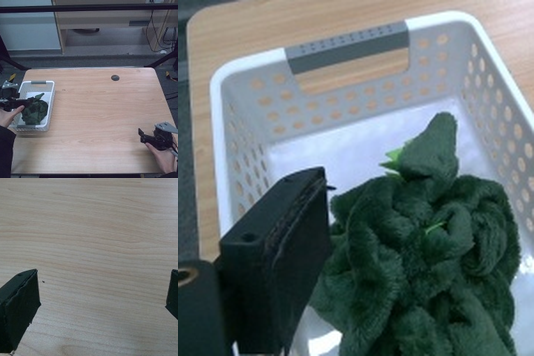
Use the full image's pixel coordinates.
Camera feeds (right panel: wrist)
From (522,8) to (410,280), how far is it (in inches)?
12.38

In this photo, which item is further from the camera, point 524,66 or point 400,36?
point 524,66

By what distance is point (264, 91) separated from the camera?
261mm

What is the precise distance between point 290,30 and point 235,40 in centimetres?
5.0

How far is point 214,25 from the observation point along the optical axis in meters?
0.384

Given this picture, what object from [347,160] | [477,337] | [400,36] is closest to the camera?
[477,337]

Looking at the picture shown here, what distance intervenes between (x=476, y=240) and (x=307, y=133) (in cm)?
15.8

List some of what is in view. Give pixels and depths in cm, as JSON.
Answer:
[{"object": "white basket", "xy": [499, 91], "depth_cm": 22.6}, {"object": "fuzzy green cloth", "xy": [425, 257], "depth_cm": 15.3}]

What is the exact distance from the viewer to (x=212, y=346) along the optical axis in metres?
0.054

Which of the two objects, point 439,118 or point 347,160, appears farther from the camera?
point 347,160

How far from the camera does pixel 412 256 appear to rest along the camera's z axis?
154 millimetres

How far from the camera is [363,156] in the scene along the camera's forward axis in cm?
28.9

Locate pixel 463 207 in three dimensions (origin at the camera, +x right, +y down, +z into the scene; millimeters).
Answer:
(52, 14, 178)

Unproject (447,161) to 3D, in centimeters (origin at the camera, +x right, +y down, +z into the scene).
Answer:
(4.6, -0.8, 18.7)

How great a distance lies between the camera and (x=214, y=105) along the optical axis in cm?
23.3

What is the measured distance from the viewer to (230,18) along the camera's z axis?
0.386 meters

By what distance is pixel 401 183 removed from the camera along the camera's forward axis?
0.198 meters
